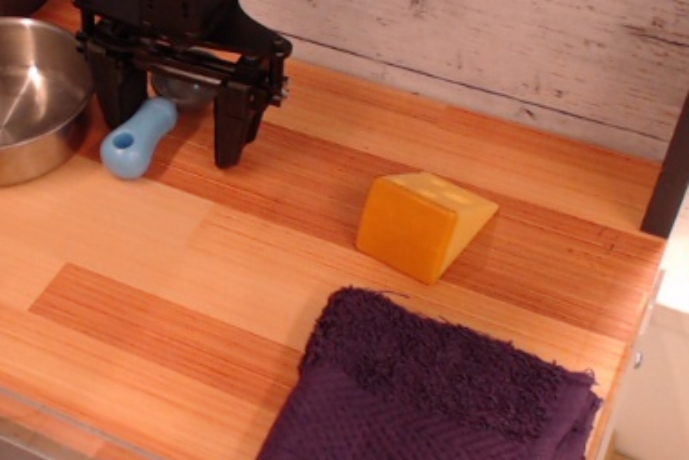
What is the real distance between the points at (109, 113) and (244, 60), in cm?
7.5
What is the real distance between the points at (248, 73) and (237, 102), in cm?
1.3
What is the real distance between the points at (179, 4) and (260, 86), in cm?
5.0
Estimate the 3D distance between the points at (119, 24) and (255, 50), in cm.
7.0
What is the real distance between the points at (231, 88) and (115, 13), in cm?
6.1
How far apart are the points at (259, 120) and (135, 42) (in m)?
0.067
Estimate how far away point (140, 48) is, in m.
0.494
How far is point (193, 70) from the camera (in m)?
0.488
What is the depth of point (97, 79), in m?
0.503
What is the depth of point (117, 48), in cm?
49.4
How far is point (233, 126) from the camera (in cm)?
48.7
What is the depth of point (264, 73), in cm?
48.2
